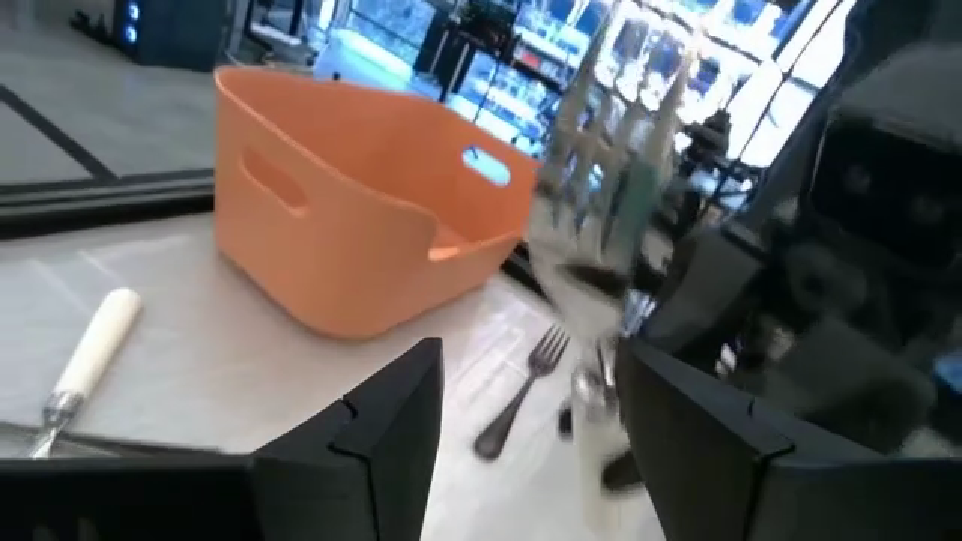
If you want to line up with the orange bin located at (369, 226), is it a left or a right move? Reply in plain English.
Left!
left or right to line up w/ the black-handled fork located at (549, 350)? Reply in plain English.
Confirmed: right.
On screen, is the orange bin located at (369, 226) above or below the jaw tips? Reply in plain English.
The orange bin located at (369, 226) appears above the jaw tips in the photo.
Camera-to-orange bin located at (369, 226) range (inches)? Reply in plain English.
Approximately 10.8 in.
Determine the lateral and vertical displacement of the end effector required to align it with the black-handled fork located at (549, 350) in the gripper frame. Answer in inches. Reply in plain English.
Shift 1.8 in right and 6.2 in down.
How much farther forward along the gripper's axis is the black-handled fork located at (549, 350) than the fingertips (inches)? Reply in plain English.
Approx. 11.4 in.
